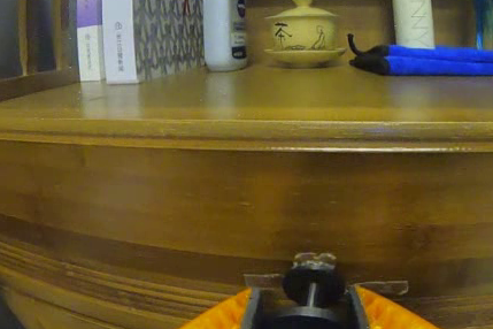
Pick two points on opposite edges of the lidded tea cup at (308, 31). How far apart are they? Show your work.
Actual size ≈ 6.5 cm
Endpoints: (270, 31), (336, 31)
Size in pixels = 336 − 270 = 66 px
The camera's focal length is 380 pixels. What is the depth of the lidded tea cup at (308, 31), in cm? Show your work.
Distance from the camera = focal length × actual size / size in pixels = 380 × 6.5 / 66 = 37.4 cm
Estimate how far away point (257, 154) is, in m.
0.155
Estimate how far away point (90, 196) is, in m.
0.170
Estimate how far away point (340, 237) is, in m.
0.159
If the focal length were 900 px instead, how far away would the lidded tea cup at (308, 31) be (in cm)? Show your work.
Distance from the camera = focal length × actual size / size in pixels = 900 × 6.5 / 66 = 88.6 cm
